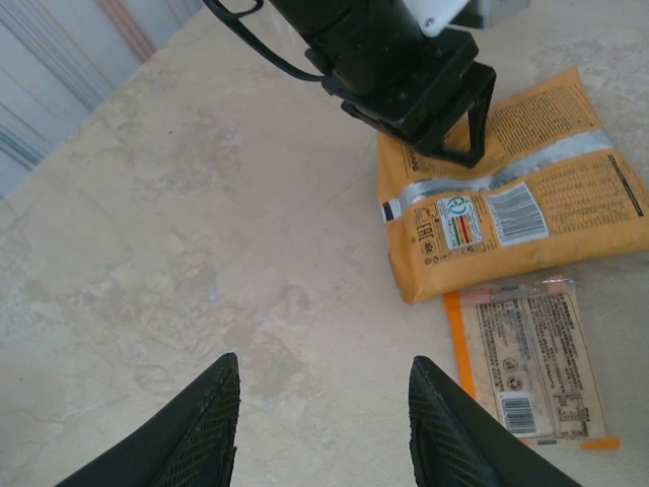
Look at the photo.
Query: Which of pixel (243, 87) and the large orange snack packet at (512, 193) is at the front, depth-wise? Reply in plain English.
Result: Looking at pixel (243, 87) and the large orange snack packet at (512, 193), what sits nearer the lens is the large orange snack packet at (512, 193).
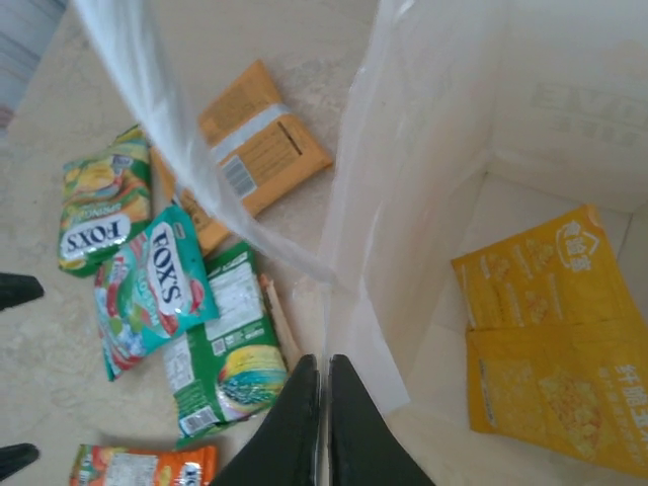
Query: Which of pixel (250, 342) and the orange packet at (253, 142) is at the front, depth-wise? Reply in plain English.
Result: Looking at pixel (250, 342) and the orange packet at (253, 142), what sits nearer the lens is pixel (250, 342).
